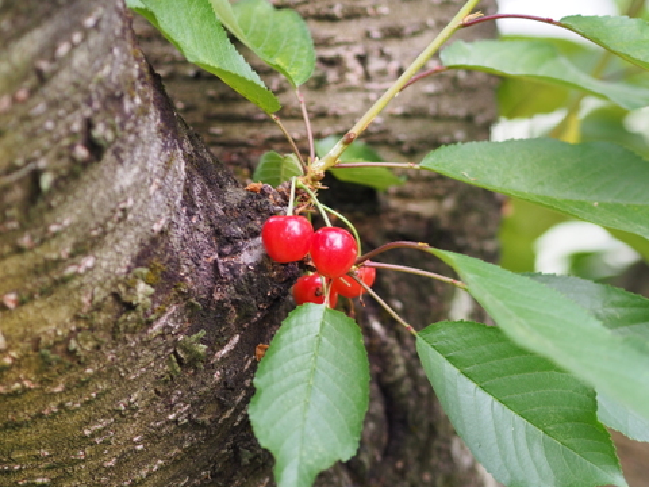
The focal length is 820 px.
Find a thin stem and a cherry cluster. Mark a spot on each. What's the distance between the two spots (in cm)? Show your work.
Thin stem: pixel (418, 272), depth ≈ 29.9 cm
Cherry cluster: pixel (322, 256), depth ≈ 28.7 cm
Gap in the image plane ≈ 3.5 cm
Depth gap = 29.9 - 28.7 = 1.2 cm
Total distance = √(gap in the image plane² + depth gap²) = √(3.5² + 1.2²) = 3.7 cm
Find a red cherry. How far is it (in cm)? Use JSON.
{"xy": [287, 238], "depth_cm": 28.4}
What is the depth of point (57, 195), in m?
0.24
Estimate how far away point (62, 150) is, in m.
0.24
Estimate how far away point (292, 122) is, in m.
0.42
